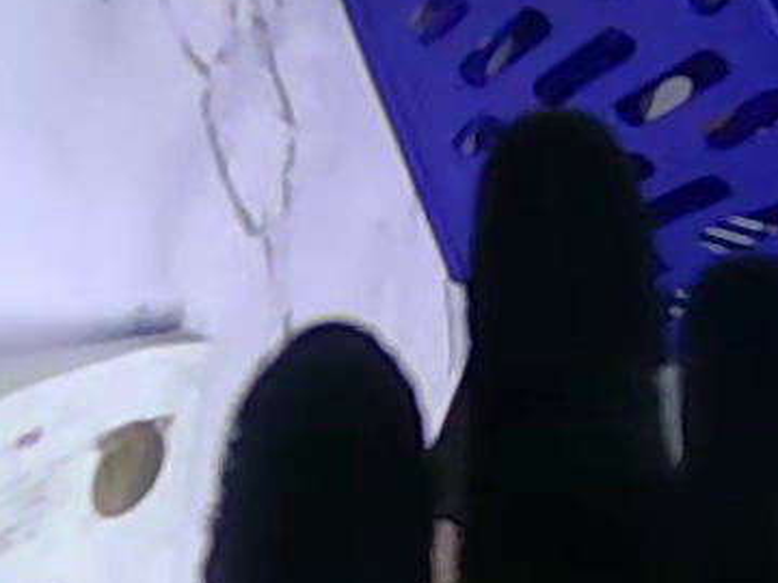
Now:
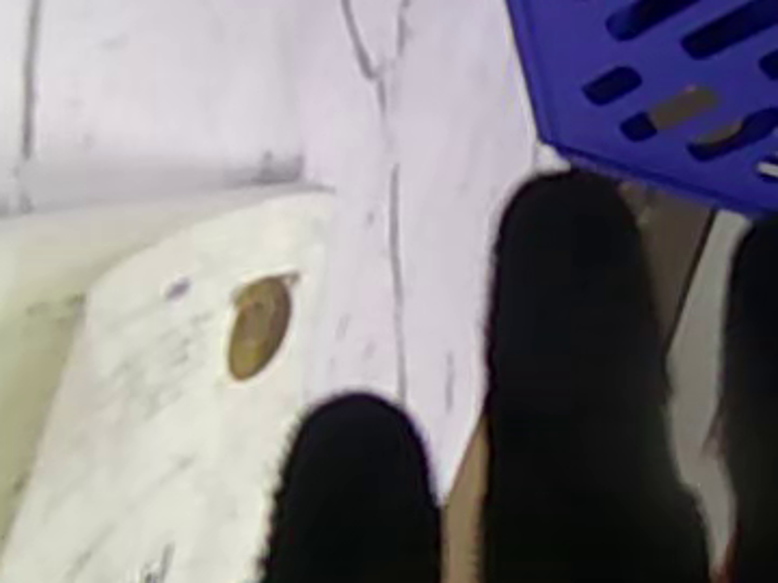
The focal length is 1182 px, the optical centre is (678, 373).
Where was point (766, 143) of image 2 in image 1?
hidden
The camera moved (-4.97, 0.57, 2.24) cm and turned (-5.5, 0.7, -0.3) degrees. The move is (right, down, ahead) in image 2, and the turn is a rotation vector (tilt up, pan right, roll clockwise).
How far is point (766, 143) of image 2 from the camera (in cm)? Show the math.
Match in image 1: hidden, so can't triangulate
Depth ≈ 35.0 cm
